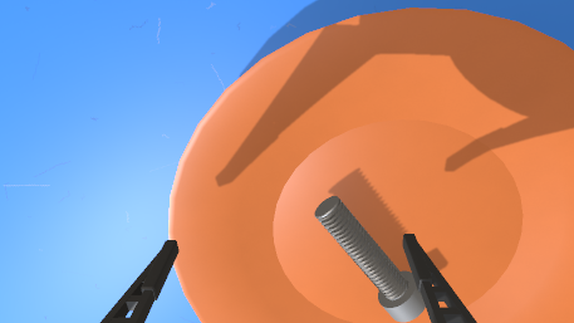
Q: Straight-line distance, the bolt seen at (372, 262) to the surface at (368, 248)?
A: 8 millimeters
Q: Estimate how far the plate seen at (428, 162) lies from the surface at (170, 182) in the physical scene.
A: 139 millimeters
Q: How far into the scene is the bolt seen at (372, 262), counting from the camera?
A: 194 millimeters
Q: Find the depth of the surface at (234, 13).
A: 175 millimeters
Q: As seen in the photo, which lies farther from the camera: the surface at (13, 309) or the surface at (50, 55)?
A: the surface at (13, 309)
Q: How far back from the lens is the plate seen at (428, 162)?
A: 188 millimeters
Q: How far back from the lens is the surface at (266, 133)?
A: 183 millimeters
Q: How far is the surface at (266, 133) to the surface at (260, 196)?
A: 38 millimeters
